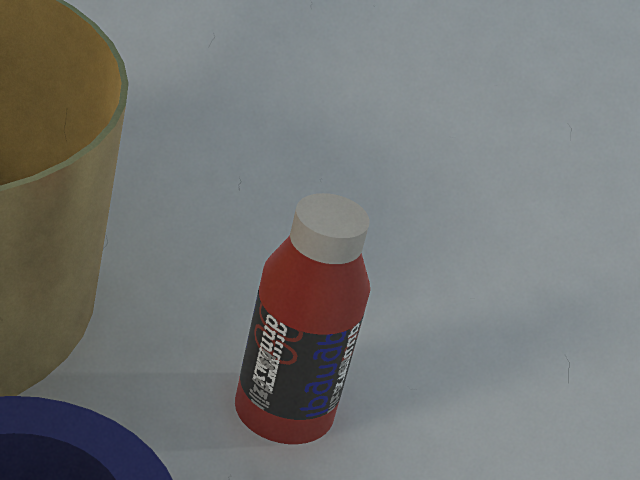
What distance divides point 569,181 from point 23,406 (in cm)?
41.1

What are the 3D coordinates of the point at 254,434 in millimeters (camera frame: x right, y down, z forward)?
(-28, 84, 568)

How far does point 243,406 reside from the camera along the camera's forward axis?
57.0 cm

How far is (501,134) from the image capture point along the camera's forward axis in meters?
0.820

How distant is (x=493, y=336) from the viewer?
656 mm

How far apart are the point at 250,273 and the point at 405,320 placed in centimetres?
8.1

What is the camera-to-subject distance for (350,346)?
547 mm

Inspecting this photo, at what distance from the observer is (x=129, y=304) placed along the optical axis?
0.621 m

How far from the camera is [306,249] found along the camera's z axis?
518 millimetres

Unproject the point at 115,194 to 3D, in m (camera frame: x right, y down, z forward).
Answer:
(-0.107, -0.024, 0.689)

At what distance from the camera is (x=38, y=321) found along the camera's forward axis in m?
0.542

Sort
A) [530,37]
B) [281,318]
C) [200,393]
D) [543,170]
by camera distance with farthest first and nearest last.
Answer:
[530,37]
[543,170]
[200,393]
[281,318]

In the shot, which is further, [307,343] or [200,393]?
[200,393]

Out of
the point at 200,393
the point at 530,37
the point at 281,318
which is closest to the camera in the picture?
the point at 281,318

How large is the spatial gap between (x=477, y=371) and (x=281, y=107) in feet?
0.781

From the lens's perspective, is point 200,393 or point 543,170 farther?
point 543,170

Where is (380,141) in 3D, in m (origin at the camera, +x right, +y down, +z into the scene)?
(0.036, -0.059, 0.785)

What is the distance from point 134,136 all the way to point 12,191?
0.256 meters

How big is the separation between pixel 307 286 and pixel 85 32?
0.555 ft

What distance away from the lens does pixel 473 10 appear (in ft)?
3.144

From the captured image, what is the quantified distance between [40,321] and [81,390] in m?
0.043

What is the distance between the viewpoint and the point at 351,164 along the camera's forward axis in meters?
0.758
